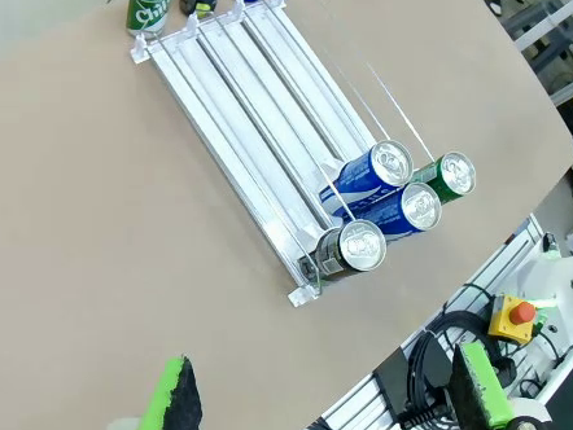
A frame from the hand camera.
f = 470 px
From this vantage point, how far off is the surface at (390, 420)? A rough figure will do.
That's 713 mm.
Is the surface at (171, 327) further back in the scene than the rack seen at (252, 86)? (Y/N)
N
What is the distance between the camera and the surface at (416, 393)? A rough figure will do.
It's 721 mm away.
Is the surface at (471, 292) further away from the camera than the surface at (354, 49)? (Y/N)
Y
